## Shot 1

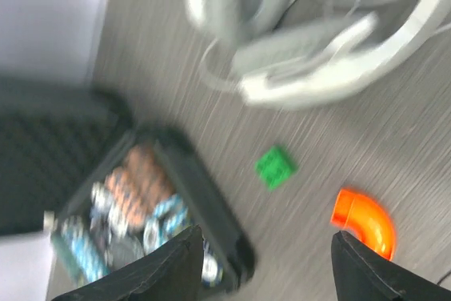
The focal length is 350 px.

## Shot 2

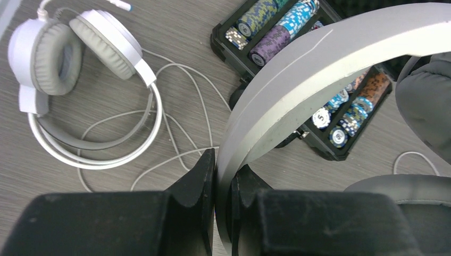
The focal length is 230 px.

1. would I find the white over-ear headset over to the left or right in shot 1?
right
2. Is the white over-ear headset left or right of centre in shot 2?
left
